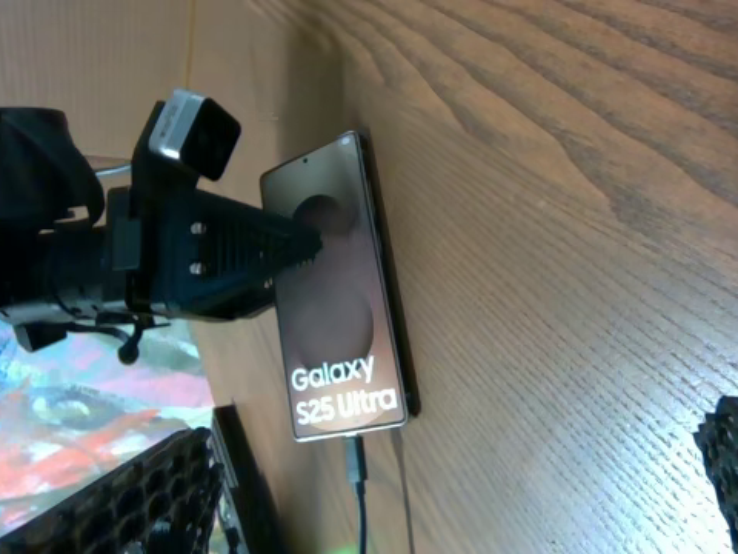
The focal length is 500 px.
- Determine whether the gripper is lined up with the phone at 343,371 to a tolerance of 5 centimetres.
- No
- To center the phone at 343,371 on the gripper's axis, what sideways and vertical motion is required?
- Left by 54 millimetres; down by 90 millimetres
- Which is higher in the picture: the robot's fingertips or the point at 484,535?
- The robot's fingertips
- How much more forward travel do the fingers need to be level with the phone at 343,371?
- 154 millimetres
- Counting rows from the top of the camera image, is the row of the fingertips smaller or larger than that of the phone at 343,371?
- Larger
